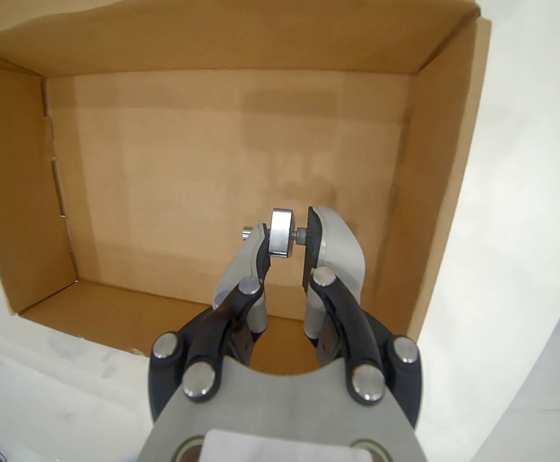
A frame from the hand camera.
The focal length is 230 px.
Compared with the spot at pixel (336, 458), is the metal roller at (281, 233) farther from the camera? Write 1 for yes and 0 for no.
1

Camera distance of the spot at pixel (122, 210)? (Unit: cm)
about 20.7 cm

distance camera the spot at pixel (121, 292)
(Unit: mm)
about 227 mm

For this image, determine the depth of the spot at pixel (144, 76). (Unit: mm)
about 167 mm

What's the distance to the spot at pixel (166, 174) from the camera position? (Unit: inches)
about 7.4 in

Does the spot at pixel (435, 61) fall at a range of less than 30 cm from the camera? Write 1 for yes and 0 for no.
1

